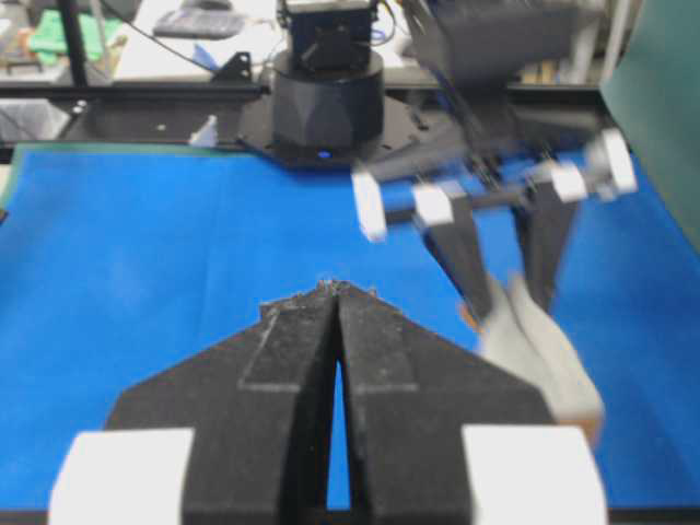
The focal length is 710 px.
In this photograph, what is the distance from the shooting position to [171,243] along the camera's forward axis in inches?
25.29

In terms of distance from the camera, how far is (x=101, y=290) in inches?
23.10

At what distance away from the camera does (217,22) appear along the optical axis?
127.5 cm

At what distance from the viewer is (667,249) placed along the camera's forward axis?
0.653 m

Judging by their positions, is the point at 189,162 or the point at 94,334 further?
the point at 189,162

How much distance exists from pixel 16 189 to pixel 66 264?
15.0 cm

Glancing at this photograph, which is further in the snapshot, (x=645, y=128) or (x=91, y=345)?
(x=645, y=128)

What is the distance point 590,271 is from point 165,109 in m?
0.539

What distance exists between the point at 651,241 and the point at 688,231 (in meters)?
0.036

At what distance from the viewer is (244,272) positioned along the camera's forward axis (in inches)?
24.03

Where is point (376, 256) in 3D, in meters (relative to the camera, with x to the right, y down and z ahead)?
(0.028, -0.015, 0.632)

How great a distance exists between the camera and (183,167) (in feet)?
2.471

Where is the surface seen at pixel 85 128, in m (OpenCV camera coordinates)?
(-0.303, -0.168, 0.828)

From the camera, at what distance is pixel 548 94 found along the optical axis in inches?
36.32

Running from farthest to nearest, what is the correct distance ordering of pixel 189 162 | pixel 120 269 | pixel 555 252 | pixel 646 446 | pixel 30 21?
pixel 30 21, pixel 189 162, pixel 120 269, pixel 646 446, pixel 555 252

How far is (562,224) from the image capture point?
0.350m

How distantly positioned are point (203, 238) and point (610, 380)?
365 mm

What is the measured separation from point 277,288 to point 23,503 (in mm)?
250

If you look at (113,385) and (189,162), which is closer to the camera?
(113,385)

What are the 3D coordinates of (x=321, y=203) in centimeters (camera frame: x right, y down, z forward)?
(-2.4, -6.8, 70.1)

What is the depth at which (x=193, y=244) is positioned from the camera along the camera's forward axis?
2.105ft

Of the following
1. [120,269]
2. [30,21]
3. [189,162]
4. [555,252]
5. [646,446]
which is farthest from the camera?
[30,21]

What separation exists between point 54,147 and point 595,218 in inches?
22.76
